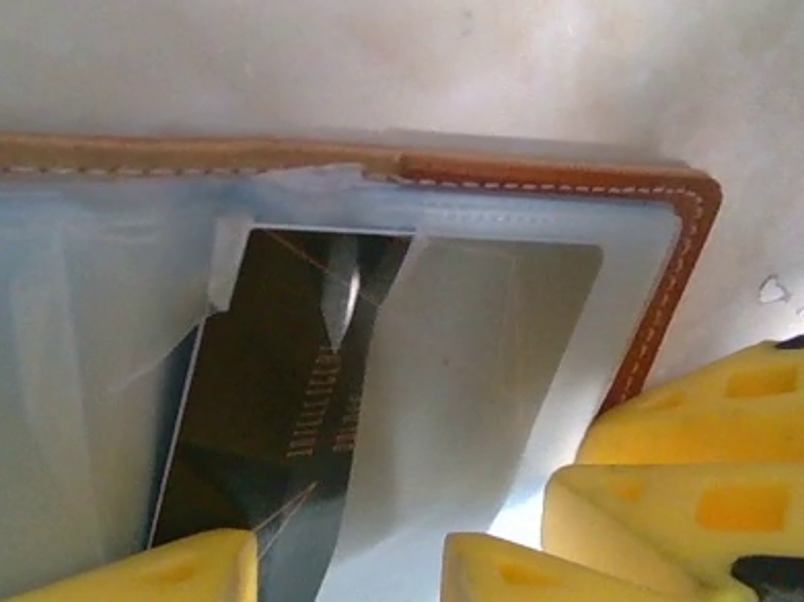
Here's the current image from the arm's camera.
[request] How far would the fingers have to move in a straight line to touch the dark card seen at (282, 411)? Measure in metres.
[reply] 0.020 m
